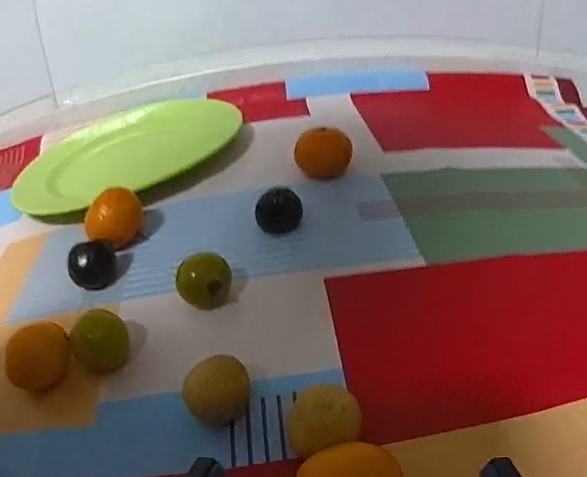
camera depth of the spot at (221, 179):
0.35 metres
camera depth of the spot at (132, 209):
0.27 metres
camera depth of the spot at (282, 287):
0.23 metres
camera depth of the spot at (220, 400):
0.16 metres
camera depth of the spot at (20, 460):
0.16 metres
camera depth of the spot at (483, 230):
0.26 metres
